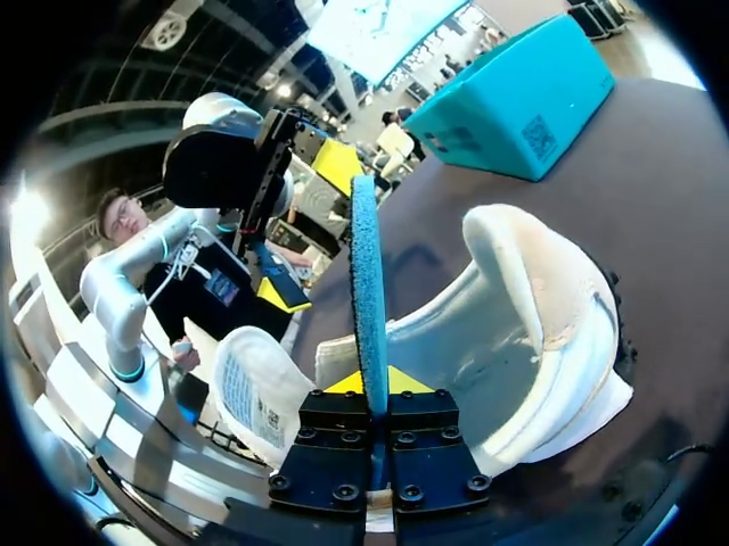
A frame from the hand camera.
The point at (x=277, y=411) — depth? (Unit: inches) 4.1
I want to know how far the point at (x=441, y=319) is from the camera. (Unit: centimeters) 12.0
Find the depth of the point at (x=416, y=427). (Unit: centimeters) 6.9
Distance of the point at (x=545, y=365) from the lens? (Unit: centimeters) 5.0
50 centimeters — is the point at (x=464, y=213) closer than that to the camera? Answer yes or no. Yes.
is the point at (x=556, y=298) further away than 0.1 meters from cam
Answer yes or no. No.
